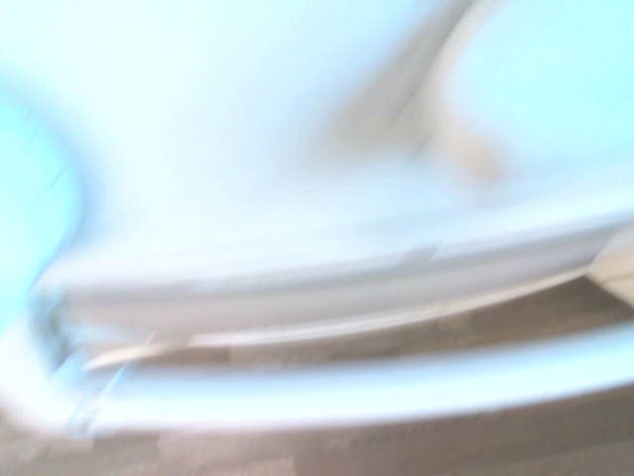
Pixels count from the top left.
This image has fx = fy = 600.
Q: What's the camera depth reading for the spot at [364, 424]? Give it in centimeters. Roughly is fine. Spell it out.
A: Ninety-five centimetres.
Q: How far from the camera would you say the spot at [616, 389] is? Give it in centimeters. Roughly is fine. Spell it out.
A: Ninety-six centimetres.
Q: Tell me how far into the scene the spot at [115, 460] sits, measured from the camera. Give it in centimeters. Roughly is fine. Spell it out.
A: Ninety-five centimetres.
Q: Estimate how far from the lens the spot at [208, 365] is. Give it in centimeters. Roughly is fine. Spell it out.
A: Ninety-seven centimetres.
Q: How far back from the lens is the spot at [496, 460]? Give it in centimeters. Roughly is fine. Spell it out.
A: Ninety-four centimetres.
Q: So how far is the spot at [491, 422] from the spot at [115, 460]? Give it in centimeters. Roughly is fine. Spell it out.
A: Fifty-nine centimetres.
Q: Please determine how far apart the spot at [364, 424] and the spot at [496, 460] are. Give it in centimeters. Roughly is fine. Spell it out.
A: Twenty-one centimetres.
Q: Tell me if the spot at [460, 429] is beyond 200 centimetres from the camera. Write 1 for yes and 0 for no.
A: 0
